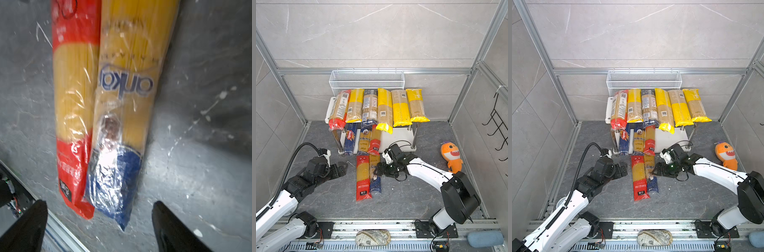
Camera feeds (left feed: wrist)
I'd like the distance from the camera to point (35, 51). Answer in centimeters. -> 22.0 cm
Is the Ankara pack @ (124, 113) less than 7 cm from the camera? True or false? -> false
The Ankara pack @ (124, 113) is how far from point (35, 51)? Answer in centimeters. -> 20.6 cm
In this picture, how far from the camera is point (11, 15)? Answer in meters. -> 0.232 m
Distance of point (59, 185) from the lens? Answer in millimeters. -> 215 mm
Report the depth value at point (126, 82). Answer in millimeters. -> 131 mm
